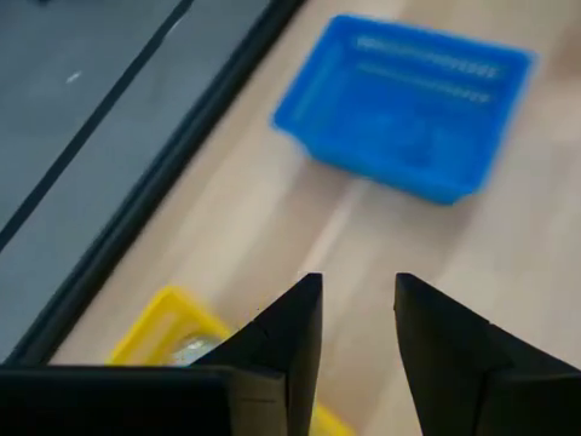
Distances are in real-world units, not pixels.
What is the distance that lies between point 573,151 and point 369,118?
6.19 inches

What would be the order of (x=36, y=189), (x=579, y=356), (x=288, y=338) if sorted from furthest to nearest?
1. (x=36, y=189)
2. (x=579, y=356)
3. (x=288, y=338)

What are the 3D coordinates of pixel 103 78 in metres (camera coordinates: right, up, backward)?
(-0.794, 0.597, -1.736)

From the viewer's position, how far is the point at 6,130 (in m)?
1.773

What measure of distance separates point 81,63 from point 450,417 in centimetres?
211.1

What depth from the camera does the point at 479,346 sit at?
6.2 centimetres

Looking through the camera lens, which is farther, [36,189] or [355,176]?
[36,189]

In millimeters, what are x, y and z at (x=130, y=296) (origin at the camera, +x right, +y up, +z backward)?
(-133, -65, -337)

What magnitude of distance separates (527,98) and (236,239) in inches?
10.29

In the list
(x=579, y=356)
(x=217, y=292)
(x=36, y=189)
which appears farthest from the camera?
(x=36, y=189)

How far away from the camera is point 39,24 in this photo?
2000mm

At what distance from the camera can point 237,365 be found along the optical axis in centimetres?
5.9

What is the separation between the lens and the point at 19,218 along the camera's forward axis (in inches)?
61.44

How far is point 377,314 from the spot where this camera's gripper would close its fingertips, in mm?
178

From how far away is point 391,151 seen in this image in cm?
31.5

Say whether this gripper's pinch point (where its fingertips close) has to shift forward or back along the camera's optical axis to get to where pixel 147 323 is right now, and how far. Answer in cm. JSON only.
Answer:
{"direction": "forward", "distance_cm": 15.6}

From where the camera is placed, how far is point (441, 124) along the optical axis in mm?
311

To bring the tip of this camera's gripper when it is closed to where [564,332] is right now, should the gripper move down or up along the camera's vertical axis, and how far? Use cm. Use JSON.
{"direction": "down", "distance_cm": 5.3}

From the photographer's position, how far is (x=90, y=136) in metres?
1.624

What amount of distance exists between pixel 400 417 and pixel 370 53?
0.911 ft

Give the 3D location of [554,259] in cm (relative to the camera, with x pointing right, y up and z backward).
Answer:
(18.1, -2.9, -25.2)

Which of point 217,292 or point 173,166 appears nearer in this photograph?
point 217,292

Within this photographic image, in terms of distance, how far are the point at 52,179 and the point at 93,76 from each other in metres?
0.495

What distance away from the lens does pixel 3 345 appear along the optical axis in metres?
1.362

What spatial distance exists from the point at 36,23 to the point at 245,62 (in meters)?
2.176

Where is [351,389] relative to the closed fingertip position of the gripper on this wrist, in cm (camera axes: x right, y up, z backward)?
(2.4, -9.9, -15.9)

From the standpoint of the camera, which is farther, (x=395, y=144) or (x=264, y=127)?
(x=264, y=127)
